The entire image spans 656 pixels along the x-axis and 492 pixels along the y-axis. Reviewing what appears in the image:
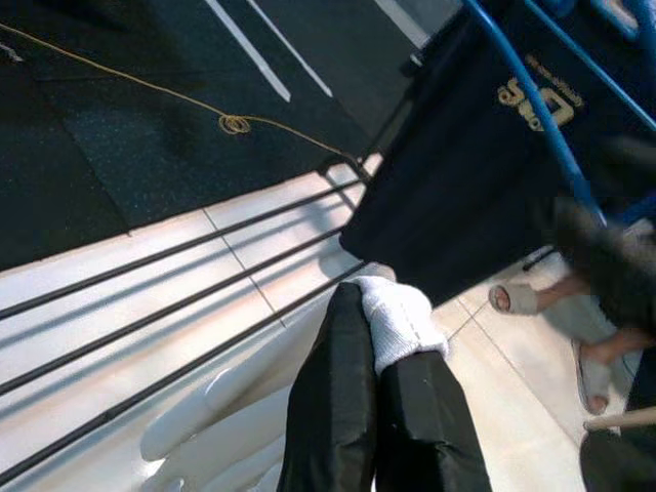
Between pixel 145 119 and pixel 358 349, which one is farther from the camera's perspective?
pixel 145 119

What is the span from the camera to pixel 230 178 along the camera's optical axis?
108.3cm

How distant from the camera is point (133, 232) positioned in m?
0.88

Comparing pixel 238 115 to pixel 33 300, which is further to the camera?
pixel 238 115

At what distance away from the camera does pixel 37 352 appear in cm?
69.4

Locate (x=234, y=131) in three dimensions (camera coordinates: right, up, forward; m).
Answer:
(-0.295, 0.324, 1.182)

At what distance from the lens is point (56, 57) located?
39.70 inches

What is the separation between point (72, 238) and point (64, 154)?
8.29 inches

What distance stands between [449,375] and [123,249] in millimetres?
913

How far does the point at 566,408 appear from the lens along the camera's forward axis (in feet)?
4.45

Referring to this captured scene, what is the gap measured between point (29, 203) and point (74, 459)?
48.3 centimetres

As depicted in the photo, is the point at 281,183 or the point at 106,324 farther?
the point at 281,183

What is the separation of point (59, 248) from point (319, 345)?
0.89m

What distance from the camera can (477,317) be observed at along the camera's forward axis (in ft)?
4.50

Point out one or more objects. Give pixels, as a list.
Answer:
- black garment (481, 174)

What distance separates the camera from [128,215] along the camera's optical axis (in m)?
0.89

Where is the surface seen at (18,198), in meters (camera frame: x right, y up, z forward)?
(-0.619, 0.092, 0.799)

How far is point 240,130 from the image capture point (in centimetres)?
119.7
